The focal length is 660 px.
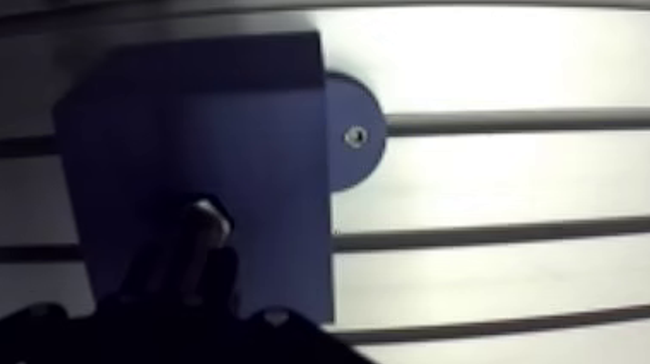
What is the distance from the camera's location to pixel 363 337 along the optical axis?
29.4 cm

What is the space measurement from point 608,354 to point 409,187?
0.474 feet

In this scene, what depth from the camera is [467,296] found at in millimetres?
279

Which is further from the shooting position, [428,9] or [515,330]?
[515,330]

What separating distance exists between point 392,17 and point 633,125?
11.2cm

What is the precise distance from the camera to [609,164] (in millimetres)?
254

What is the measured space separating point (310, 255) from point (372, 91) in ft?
0.242

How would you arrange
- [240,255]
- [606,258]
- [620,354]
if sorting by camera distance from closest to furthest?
1. [240,255]
2. [606,258]
3. [620,354]

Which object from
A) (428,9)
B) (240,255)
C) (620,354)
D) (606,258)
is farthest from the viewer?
(620,354)

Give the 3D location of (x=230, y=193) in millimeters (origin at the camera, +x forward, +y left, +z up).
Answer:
(179, 26, -3)

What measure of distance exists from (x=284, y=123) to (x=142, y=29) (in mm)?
88

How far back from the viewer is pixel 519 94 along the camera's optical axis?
239 mm

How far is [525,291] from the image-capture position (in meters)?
0.279

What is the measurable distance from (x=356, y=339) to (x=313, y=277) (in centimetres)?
11.3

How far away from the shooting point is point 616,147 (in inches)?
9.86

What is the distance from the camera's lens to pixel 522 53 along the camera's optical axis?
0.764 ft

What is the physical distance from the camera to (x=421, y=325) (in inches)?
11.22

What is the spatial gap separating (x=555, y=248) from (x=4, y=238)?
0.239 metres

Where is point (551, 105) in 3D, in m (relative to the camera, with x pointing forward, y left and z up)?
(0.241, -0.087, 0.030)

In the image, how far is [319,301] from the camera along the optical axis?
0.194 m

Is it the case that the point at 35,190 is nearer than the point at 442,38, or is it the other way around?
the point at 442,38

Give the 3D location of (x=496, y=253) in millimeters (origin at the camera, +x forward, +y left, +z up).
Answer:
(270, -73, -30)
